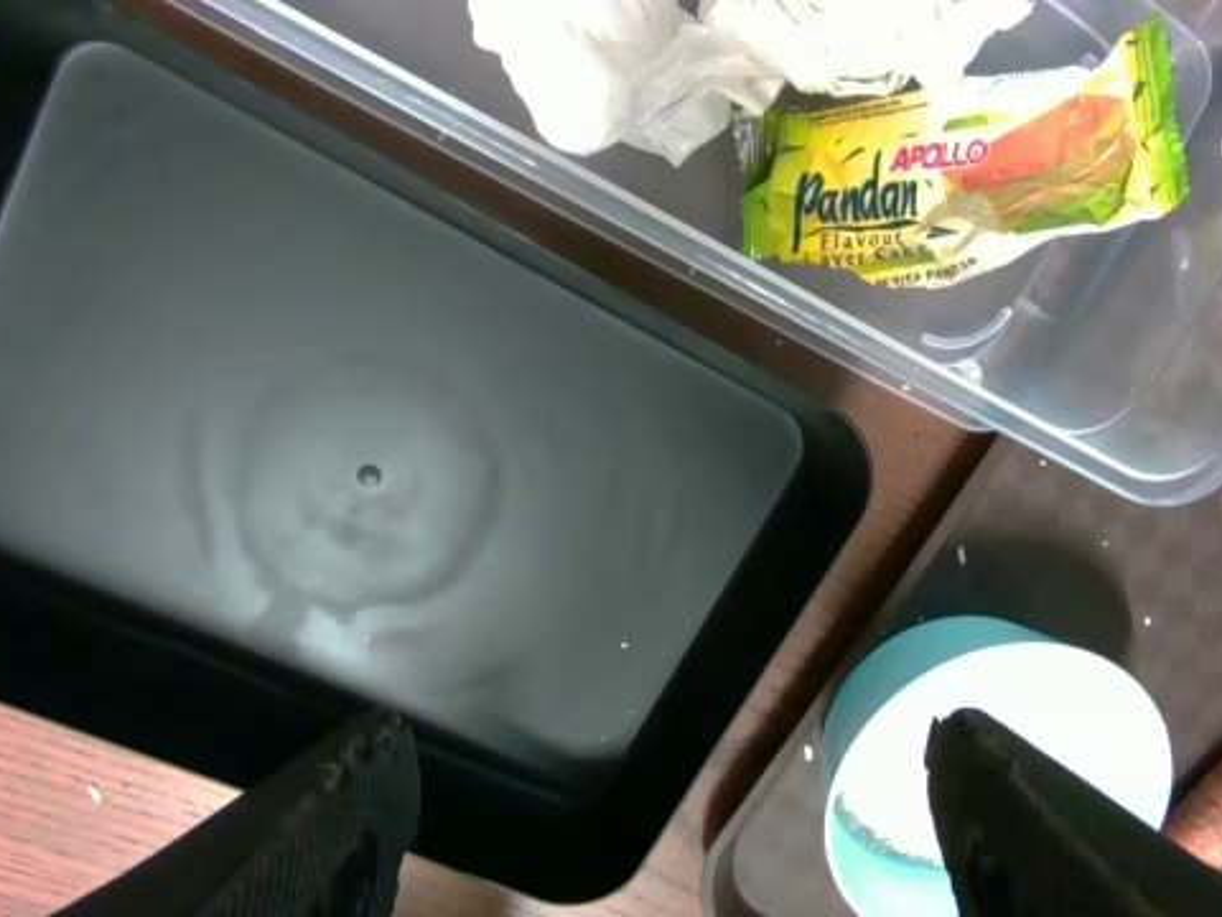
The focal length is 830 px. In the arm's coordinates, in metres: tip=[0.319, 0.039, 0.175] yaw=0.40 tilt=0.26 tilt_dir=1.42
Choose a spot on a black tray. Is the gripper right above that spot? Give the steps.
Black tray: pixel (3, 632)
Spot straight below the gripper: (589, 430)
Offset right in the picture ≈ -0.182 m
Offset up in the picture ≈ -0.059 m
Picture right, in the arm's axes = (cos(yaw), sin(yaw)) = (cos(0.40), sin(0.40)) = (0.921, 0.389)
Picture up, in the arm's axes = (-sin(yaw), cos(yaw)) = (-0.389, 0.921)
Move = offset right × picture right + offset up × picture up = -0.182 × (0.921, 0.389) + (-0.059) × (-0.389, 0.921) = (-0.145, -0.125) m
Target = tip + move = (0.319, 0.039) + (-0.145, -0.125) = (0.174, -0.086) m
Distance to move = √((-0.145)² + (-0.125)²) = 0.191 m
Lined up (within 0.02 m)? 0.191 ≥ 0.02, so no
